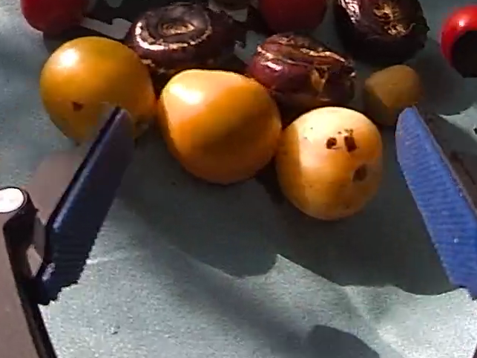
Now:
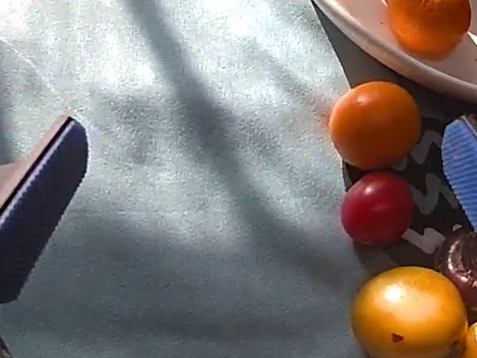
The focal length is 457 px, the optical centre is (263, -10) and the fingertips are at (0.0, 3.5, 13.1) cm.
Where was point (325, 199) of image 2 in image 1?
[17, 6]
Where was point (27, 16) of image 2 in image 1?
out of view
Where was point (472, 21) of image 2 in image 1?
out of view
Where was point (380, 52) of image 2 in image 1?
out of view
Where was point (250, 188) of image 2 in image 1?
out of view
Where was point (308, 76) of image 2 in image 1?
out of view
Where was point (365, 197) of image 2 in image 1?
out of view
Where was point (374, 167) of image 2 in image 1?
out of view
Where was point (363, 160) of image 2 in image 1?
out of view
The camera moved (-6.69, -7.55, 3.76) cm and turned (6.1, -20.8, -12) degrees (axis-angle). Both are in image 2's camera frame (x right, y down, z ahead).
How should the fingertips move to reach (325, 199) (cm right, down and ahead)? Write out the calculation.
Same point in image 1: (17, 6)
Lens distortion: too large to triangulate
Depth by eye ≈ 17.7 cm
Right of the camera ≈ 2.6 cm
Down from the camera ≈ 8.8 cm
From the fingertips = (right, down, depth) - fingertips = (2.6, 8.8, 17.7) - (0.0, 3.5, 13.1) = (2.6, 5.3, 4.6) cm
Is that point where the fingertips would close? no
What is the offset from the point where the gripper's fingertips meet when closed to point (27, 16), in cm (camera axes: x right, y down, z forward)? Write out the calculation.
Same point in image 1: out of view, so can't triangulate
Depth by eye ≈ 21.9 cm
Right of the camera ≈ -12.5 cm
Down from the camera ≈ 1.4 cm
From the fingertips = (right, down, depth) - fingertips = (-12.5, 1.4, 21.9) - (0.0, 3.5, 13.1) = (-12.5, -2.1, 8.8) cm
Is that point where the fingertips would close? no
